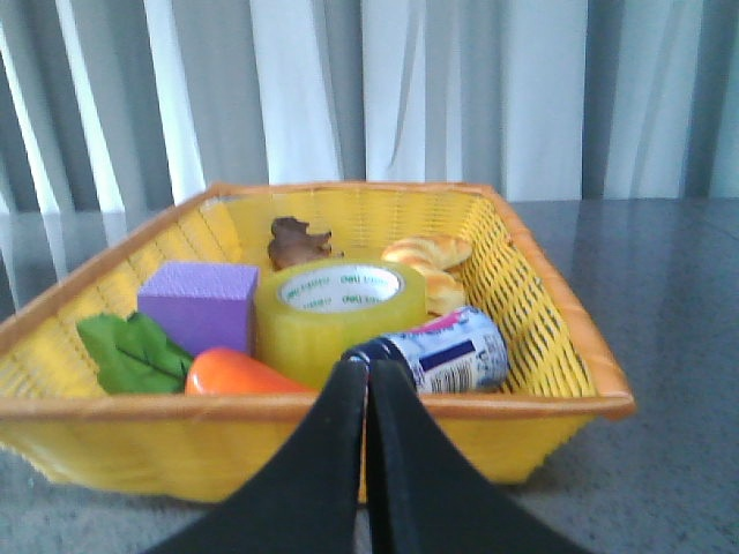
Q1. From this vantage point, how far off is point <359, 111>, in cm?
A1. About 74.6 centimeters.

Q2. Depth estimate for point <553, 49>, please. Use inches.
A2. About 26.2 inches.

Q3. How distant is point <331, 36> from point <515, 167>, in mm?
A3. About 283 millimeters.

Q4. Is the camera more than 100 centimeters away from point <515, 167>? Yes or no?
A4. No.

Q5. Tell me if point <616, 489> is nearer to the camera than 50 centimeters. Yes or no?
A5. Yes.

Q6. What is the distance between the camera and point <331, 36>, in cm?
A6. About 69.7 centimeters.

